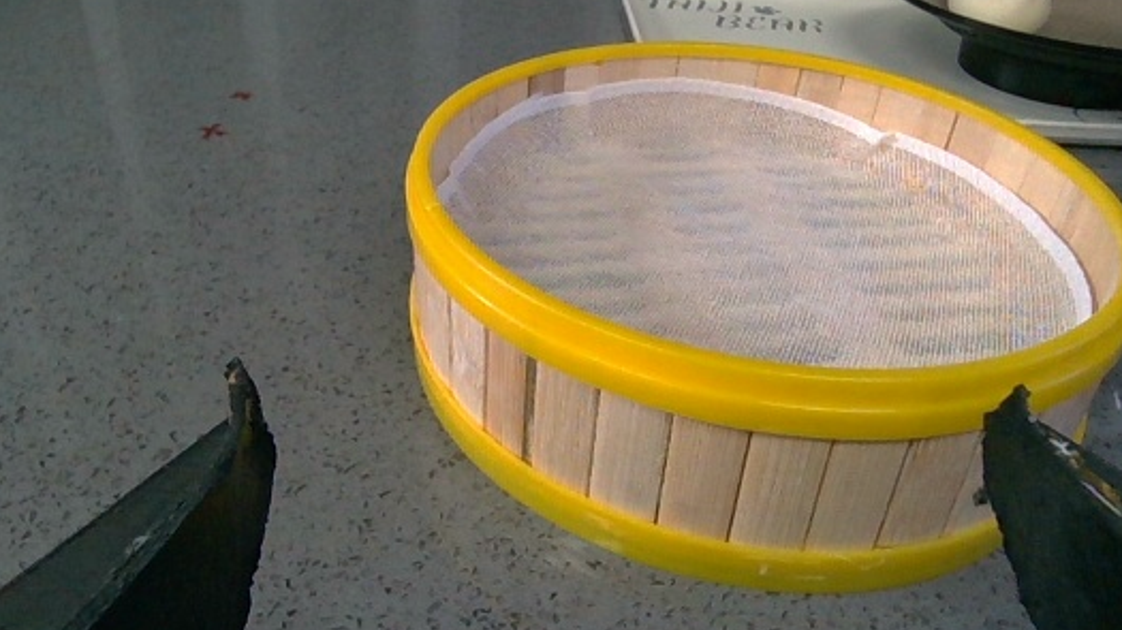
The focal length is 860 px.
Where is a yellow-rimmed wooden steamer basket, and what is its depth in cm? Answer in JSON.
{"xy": [755, 470], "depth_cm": 18.9}
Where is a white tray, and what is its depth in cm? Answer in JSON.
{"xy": [860, 22], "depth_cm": 64.9}
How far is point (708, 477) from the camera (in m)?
0.193
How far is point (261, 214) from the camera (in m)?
0.354
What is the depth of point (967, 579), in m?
0.213
